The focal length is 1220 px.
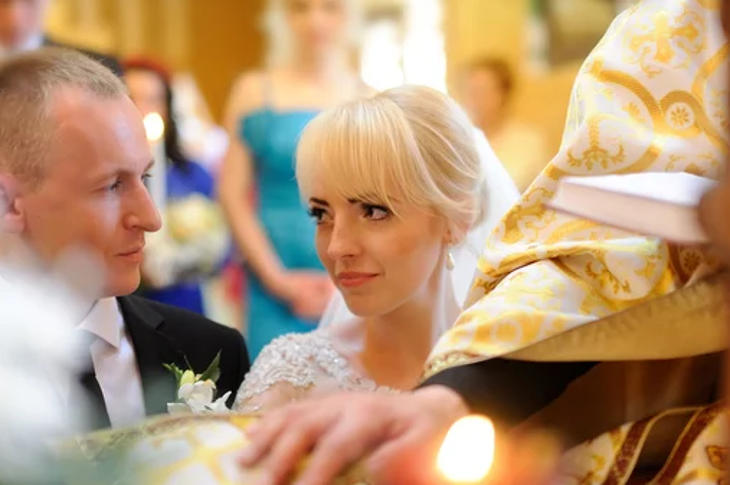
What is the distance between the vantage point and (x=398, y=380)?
7.44 feet

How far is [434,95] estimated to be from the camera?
2314 millimetres

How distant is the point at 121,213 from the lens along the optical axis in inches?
71.9

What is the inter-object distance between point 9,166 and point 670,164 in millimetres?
1089

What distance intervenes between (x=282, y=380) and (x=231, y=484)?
135cm

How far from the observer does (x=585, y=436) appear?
3.87 ft

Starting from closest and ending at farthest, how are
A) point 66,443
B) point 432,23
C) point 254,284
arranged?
point 66,443 → point 254,284 → point 432,23

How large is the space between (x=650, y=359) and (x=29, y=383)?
0.67 m

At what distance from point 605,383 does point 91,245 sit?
2.91ft

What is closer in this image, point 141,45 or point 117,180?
point 117,180

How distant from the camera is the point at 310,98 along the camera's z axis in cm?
416

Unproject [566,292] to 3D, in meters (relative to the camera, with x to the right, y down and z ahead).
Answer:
(0.19, 0.05, 1.16)

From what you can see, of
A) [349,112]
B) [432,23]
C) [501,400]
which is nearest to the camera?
[501,400]

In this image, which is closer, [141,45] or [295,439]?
[295,439]

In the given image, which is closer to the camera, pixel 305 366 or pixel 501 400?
pixel 501 400

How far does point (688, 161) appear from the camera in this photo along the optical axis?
124 centimetres

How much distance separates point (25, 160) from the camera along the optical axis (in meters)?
1.90

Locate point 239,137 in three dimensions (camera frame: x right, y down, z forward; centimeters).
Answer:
(-43, -36, 419)

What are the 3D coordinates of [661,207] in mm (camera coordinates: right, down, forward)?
(214, -25, 884)

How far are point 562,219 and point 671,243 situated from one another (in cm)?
13

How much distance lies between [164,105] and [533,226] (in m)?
3.78

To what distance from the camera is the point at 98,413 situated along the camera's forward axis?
1225 millimetres

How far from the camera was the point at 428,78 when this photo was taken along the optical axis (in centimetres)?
1027
